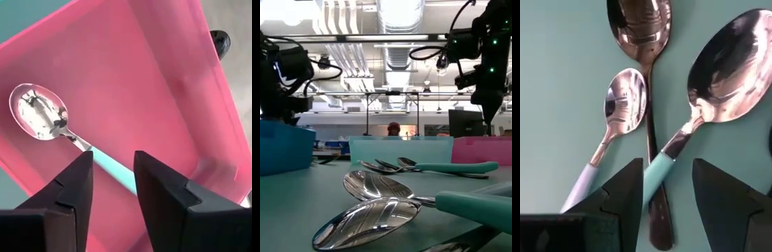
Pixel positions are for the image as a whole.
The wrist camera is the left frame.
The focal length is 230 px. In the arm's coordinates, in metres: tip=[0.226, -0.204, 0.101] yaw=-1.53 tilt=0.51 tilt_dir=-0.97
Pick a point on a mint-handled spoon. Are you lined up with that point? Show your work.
Mint-handled spoon: pixel (39, 112)
Where the gripper would land: (59, 137)
Gap right in the image: about -0.019 m
Gap up in the image: about 0.022 m
Image right, in the arm's axes = (cos(yaw), sin(yaw)) = (cos(-1.53), sin(-1.53)) = (0.041, -0.999)
Image up, in the arm's axes = (-sin(yaw), cos(yaw)) = (0.999, 0.041)
Move = gap right * image right + gap up * image up = -0.019 * (0.041, -0.999) + 0.022 * (0.999, 0.041) = (0.021, 0.020) m
New position = tip + move = (0.226, -0.204) + (0.021, 0.020) = (0.247, -0.184) m
Length of the move = sqrt(0.021^2 + 0.020^2) = 0.029 m
Lined up (within 0.02 m)? 0.029 >= 0.02, so no
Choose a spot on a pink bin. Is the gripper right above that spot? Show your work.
Pink bin: pixel (182, 105)
Where the gripper would land: (59, 137)
Gap right in the image: about 0.151 m
Gap up in the image: about 0.028 m
Image right, in the arm's axes = (cos(yaw), sin(yaw)) = (cos(-1.53), sin(-1.53)) = (0.041, -0.999)
Image up, in the arm's axes = (-sin(yaw), cos(yaw)) = (0.999, 0.041)
Move = gap right * image right + gap up * image up = 0.151 * (0.041, -0.999) + 0.028 * (0.999, 0.041) = (0.034, -0.150) m
New position = tip + move = (0.226, -0.204) + (0.034, -0.150) = (0.260, -0.354) m
Length of the move = sqrt(0.034^2 + (-0.150)^2) = 0.154 m
Lined up (within 0.02 m)? 0.154 >= 0.02, so no
